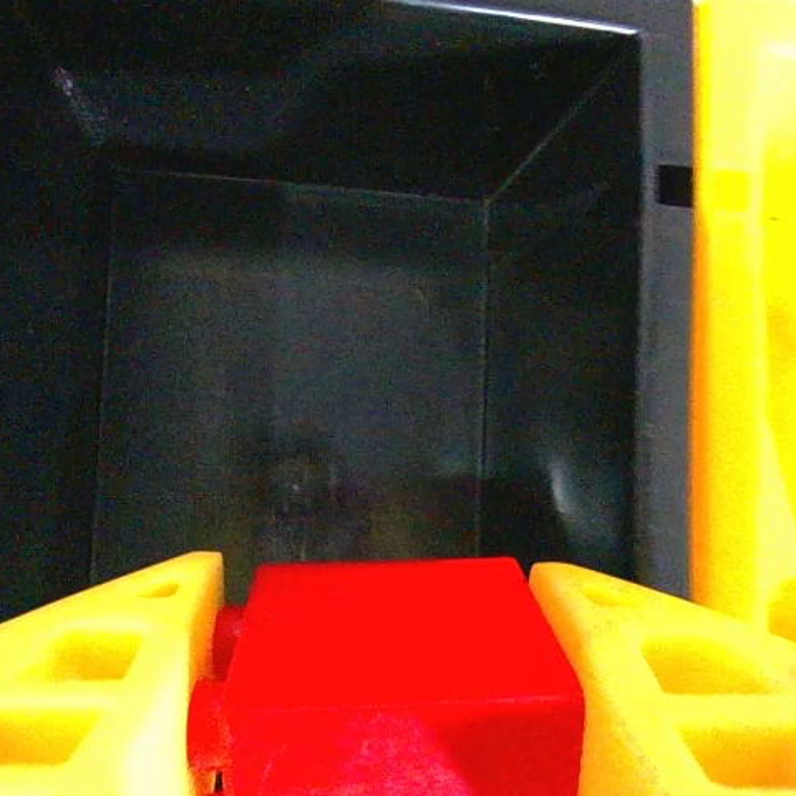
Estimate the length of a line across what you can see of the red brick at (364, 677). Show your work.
Actual size: about 3.7 cm
Edge pixels: (226, 677), (576, 677)
Apparent size = 576 - 226 = 350 px
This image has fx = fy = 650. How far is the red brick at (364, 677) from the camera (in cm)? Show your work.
Distance = focal length * actual size / apparent size = 650 * 3.7 / 350 = 6.9 cm
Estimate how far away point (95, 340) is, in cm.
15.2
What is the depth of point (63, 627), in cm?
7.2
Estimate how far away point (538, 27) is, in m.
0.104
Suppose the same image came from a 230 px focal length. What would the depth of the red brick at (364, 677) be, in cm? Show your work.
Distance = focal length * actual size / apparent size = 230 * 3.7 / 350 = 2.4 cm
